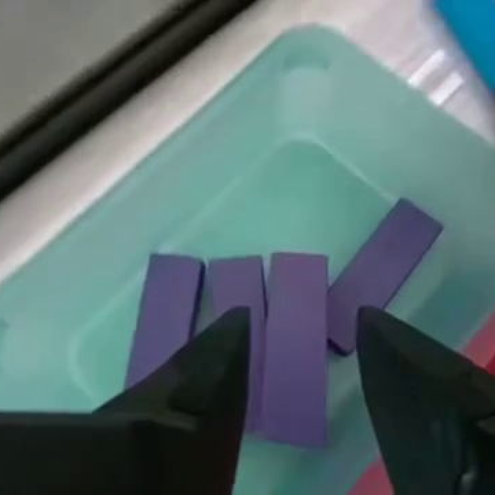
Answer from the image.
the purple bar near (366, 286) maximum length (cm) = 7.3
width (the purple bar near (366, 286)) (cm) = 2.4
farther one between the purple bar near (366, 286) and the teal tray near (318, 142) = teal tray
